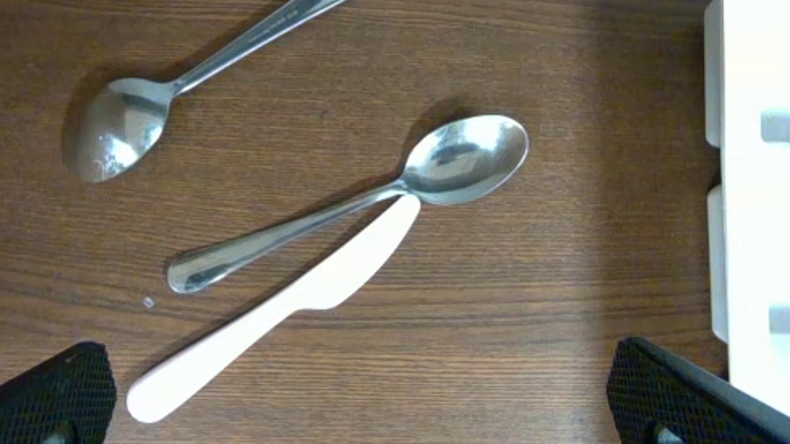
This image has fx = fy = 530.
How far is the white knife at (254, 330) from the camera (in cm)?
26.1
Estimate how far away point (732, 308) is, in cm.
23.0
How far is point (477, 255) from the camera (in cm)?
27.7
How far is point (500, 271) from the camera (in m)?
0.276
